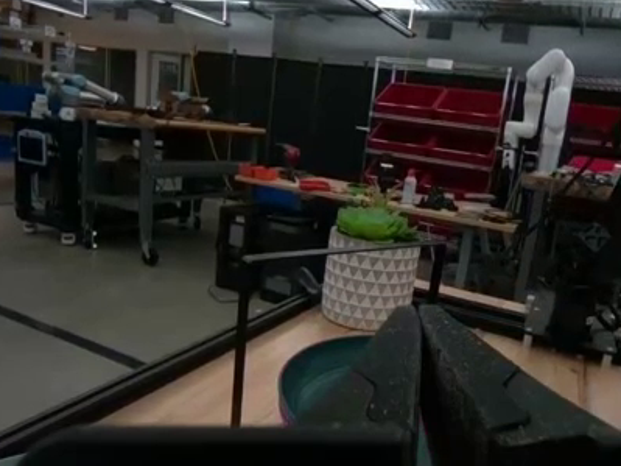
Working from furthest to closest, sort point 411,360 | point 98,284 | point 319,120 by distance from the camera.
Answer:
point 319,120 > point 98,284 > point 411,360

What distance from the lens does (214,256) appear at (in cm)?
369.7

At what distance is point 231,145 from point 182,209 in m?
0.611

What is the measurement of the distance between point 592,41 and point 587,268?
172.38 inches

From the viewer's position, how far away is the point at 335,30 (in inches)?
185.08

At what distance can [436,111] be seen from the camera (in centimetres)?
346.2

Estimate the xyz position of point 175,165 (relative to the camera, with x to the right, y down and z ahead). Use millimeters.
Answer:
(-879, -441, 3493)

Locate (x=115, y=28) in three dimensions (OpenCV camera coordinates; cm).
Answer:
(-184.0, -195.5, 515.2)

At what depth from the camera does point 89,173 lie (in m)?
3.467

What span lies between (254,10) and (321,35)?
0.679m

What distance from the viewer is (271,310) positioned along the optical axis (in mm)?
682

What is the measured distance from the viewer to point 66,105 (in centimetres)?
345.5

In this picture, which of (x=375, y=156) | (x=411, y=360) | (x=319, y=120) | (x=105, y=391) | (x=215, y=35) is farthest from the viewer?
(x=215, y=35)

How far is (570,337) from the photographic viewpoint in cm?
65.4

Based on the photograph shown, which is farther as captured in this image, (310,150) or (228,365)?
(310,150)

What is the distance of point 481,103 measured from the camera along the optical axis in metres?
3.421

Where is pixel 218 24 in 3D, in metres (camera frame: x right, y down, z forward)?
(-0.836, -1.947, 4.897)

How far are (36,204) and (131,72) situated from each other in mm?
1776

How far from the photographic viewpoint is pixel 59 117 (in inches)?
134.31

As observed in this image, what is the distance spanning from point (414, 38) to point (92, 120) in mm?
2775

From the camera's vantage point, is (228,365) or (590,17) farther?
(590,17)

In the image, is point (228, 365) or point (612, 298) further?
point (612, 298)

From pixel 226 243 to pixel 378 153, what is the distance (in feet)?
4.117
